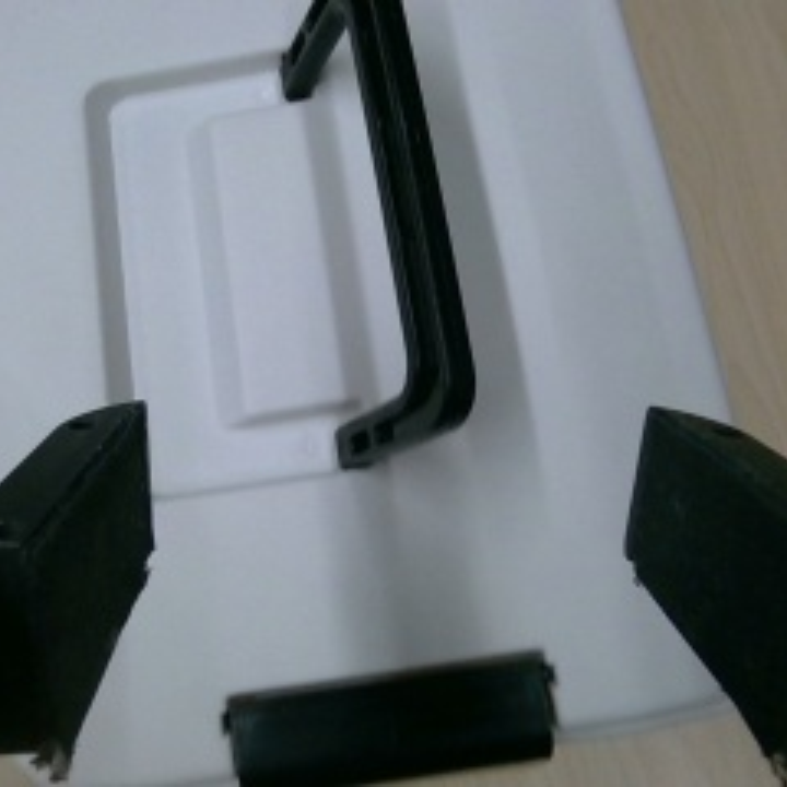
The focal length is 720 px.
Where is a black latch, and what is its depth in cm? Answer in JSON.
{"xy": [388, 732], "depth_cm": 14.9}
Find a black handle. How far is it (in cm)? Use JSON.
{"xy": [408, 247], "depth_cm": 13.2}
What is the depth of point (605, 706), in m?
0.15
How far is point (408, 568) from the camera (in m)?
0.16
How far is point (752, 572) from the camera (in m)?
0.07
